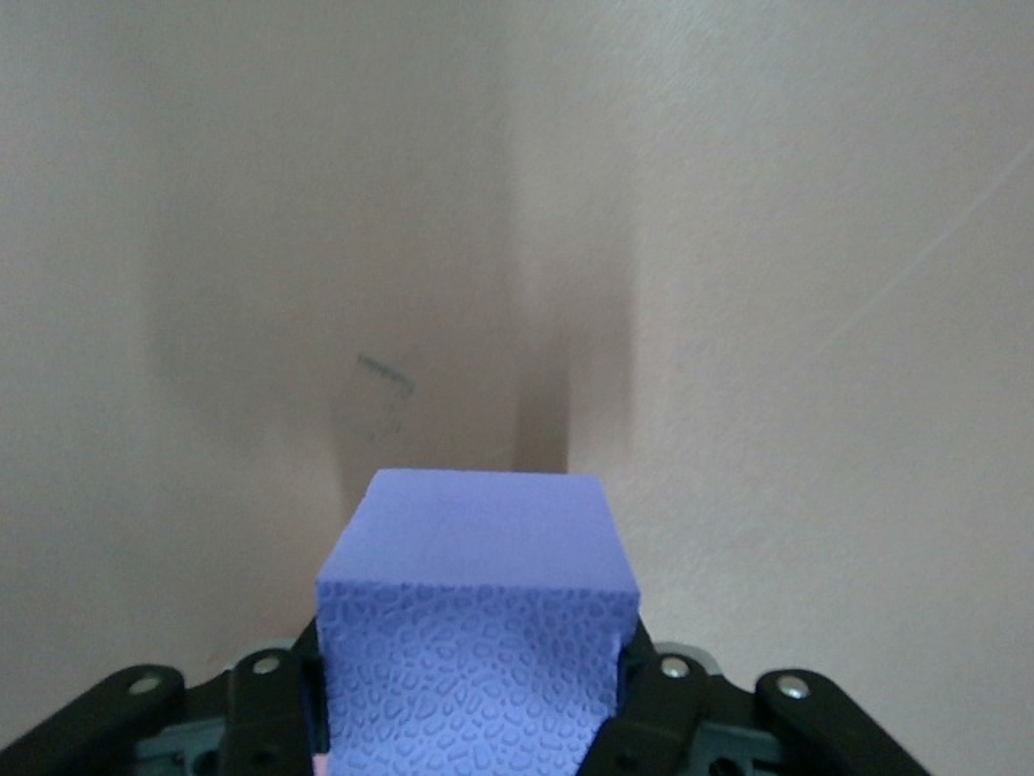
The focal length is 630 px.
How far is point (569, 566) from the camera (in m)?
0.12
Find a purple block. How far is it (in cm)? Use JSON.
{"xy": [479, 594], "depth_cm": 11.0}
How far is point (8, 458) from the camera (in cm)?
20.4
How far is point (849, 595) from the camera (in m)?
0.20
